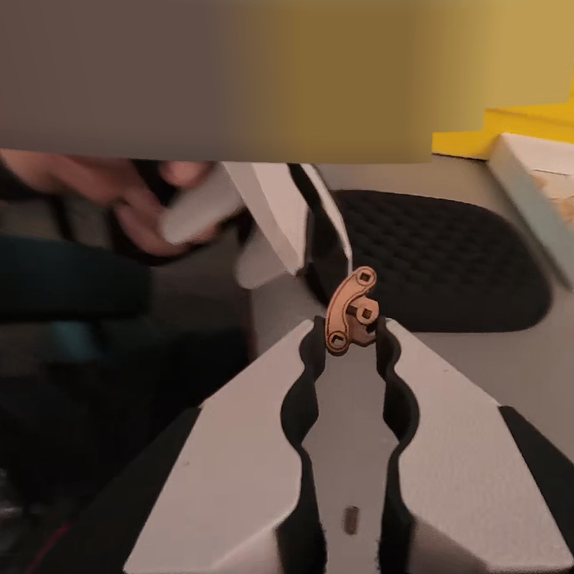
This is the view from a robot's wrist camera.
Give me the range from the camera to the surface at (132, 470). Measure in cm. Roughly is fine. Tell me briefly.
From the viewpoint of this photo, the surface at (132, 470) is 8 cm away.
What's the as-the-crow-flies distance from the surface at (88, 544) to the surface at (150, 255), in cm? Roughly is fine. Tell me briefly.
From the surface at (88, 544) to the surface at (150, 255) it is 19 cm.
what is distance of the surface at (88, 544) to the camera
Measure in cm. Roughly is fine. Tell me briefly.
From the viewpoint of this photo, the surface at (88, 544) is 7 cm away.
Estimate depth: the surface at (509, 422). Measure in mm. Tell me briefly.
The distance between the lens and the surface at (509, 422) is 80 mm.
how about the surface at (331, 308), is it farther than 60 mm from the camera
Yes.
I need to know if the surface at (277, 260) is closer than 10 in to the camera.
Yes.
